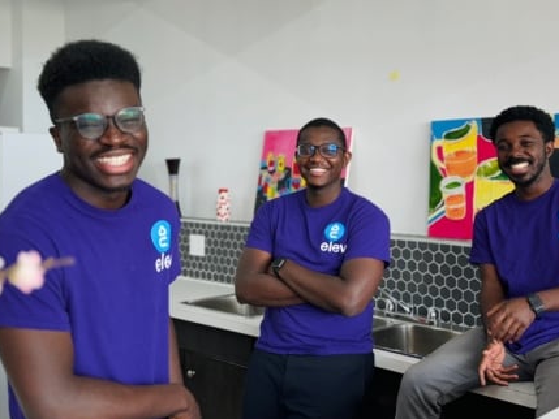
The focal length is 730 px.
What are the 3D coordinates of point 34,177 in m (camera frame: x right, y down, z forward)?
(-1.38, -0.18, 4.10)

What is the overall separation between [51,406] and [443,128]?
1.98 m

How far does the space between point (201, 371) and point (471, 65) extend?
1.62 m

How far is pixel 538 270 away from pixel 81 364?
54.6 inches

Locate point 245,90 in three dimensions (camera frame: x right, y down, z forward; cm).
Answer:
(-17, -60, 361)

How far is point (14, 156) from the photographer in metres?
3.99

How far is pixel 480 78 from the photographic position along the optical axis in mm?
2707

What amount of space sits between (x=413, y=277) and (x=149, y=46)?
2.22 meters

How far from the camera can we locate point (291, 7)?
3394 millimetres

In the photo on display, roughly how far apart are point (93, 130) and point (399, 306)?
6.09ft

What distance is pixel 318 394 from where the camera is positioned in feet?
6.68

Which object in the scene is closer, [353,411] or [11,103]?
[353,411]

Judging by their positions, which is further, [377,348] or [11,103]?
[11,103]

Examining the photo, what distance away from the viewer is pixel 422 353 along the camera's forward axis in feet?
9.12

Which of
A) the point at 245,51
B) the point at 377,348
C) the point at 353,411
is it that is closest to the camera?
the point at 353,411

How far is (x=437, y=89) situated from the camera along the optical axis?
2838 mm

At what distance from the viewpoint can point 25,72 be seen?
4672 millimetres

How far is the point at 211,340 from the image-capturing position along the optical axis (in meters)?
2.94

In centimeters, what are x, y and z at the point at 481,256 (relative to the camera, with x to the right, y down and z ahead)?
(63, 15, 228)

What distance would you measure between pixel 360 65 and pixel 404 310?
1053mm

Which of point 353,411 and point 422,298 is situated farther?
point 422,298

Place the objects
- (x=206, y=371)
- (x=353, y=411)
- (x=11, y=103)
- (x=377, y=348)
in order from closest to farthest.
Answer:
1. (x=353, y=411)
2. (x=377, y=348)
3. (x=206, y=371)
4. (x=11, y=103)

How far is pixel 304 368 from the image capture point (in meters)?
2.05
